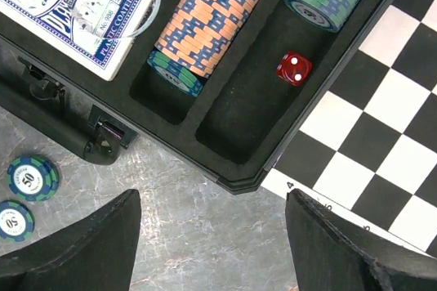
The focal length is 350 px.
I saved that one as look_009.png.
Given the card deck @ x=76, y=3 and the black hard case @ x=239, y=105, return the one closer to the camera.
the card deck

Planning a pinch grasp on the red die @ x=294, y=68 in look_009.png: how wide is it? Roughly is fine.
2 cm

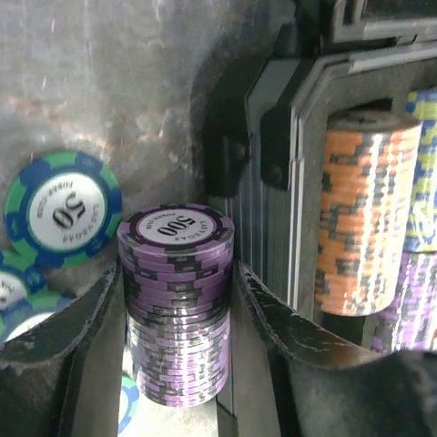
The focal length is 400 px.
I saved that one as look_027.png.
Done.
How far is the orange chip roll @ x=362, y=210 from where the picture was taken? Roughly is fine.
13 cm

